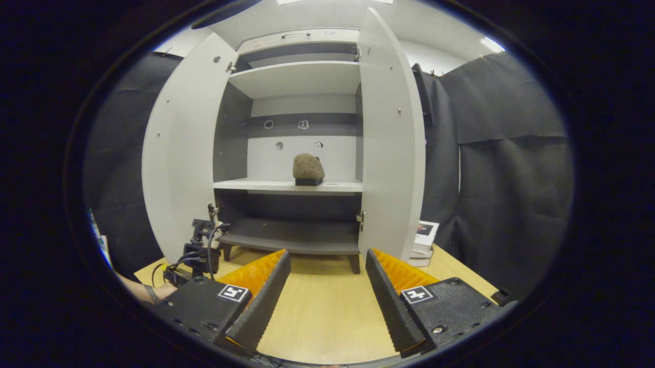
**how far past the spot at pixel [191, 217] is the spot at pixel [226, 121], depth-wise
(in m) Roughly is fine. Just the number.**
0.16

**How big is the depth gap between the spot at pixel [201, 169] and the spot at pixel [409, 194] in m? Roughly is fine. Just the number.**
0.17

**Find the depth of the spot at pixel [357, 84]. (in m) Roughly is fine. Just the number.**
0.52

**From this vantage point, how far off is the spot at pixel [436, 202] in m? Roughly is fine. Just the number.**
0.95

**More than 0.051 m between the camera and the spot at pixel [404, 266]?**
yes

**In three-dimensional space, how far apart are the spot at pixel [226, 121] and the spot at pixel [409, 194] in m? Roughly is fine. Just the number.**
0.62

